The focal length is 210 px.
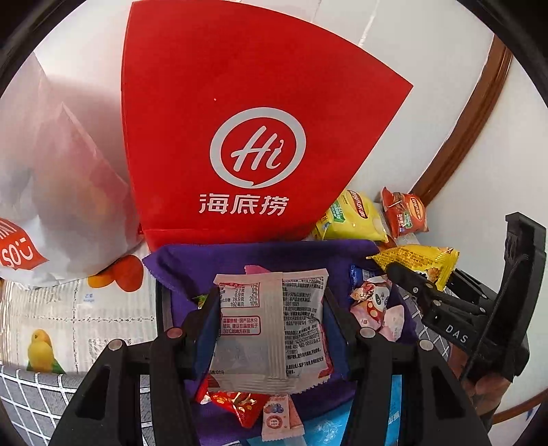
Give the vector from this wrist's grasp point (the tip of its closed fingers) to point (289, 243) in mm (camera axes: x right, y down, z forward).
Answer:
(26, -28, 146)

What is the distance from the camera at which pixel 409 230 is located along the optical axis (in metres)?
0.44

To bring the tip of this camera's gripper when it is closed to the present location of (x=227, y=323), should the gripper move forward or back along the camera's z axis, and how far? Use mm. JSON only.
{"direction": "back", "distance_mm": 33}

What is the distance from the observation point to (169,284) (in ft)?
0.64

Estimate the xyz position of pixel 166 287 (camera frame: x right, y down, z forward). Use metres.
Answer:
(-0.106, 0.050, 0.195)

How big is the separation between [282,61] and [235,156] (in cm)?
8.8

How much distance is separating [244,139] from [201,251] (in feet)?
0.44

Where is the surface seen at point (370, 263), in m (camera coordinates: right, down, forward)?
(0.167, 0.042, 0.321)

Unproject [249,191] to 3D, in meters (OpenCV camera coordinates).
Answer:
(-0.020, -0.046, 0.204)

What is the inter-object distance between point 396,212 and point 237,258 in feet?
1.28

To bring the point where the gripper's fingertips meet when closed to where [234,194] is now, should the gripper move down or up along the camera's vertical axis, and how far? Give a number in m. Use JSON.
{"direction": "up", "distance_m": 0.078}

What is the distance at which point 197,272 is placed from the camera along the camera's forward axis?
237 mm

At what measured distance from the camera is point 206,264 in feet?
0.79

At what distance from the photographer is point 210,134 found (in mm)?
142

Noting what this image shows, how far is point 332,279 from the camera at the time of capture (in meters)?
0.30

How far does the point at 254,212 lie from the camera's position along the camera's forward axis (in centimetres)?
23.1

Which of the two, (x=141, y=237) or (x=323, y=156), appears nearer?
(x=323, y=156)

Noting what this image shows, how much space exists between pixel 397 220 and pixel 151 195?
483mm

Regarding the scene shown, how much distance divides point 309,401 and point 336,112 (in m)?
0.28

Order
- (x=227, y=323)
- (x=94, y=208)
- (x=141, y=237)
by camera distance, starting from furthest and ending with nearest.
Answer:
(x=141, y=237)
(x=94, y=208)
(x=227, y=323)

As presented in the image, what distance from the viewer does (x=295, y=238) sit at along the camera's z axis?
0.30m

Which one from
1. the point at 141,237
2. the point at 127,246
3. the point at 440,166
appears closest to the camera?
the point at 127,246

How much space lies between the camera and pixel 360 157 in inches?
7.64

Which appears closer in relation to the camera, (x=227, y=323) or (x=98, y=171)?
(x=227, y=323)

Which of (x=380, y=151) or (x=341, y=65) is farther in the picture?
(x=380, y=151)

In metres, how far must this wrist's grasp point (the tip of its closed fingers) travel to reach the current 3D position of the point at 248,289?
0.03

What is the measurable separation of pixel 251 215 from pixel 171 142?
0.12 metres
